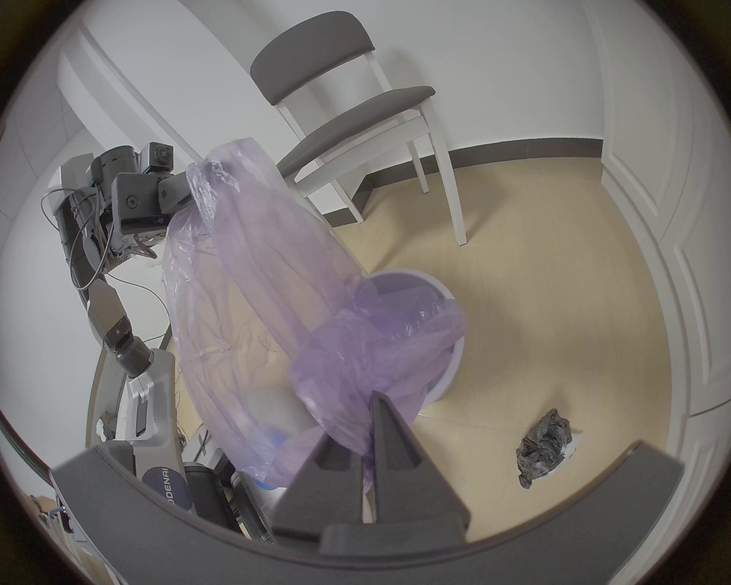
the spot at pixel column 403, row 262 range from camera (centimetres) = 64.8
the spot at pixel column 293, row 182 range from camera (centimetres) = 38.8
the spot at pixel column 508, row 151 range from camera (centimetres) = 61.3
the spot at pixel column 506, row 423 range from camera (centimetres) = 29.3
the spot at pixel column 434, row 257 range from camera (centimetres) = 59.6
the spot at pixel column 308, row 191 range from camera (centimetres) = 41.0
